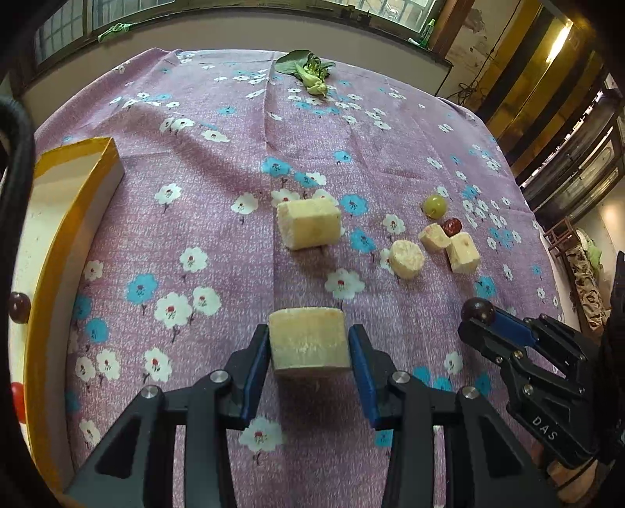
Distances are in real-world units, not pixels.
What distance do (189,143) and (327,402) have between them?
0.770 ft

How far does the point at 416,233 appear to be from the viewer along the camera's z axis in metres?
0.203

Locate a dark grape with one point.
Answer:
(18,307)

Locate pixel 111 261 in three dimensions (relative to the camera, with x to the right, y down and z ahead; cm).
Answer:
(-14.6, -0.6, 13.3)

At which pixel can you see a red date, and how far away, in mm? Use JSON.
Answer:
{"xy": [452, 226], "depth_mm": 199}

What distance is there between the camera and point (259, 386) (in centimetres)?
8.5

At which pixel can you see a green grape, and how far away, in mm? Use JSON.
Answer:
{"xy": [434, 205], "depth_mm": 206}

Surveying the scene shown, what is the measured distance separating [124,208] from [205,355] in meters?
0.141

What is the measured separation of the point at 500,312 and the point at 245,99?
1.192 feet

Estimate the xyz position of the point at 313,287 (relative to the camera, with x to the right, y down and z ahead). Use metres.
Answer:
(0.003, 0.012, 0.159)

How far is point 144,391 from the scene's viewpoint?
63mm

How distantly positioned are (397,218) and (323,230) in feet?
0.264

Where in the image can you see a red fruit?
[16, 399]

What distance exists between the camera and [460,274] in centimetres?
19.5

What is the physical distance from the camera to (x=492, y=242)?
0.233 m

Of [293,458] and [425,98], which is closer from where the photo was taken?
[293,458]

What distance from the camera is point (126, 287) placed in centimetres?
12.9

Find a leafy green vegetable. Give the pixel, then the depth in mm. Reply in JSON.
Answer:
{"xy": [309, 71], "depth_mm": 297}

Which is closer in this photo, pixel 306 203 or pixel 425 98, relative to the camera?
pixel 306 203

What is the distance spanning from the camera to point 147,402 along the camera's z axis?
0.058 metres

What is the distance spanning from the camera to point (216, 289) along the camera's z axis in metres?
0.144

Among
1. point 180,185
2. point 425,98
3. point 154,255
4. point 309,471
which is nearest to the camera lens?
point 309,471

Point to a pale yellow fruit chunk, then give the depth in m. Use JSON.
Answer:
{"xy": [308, 339], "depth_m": 0.098}
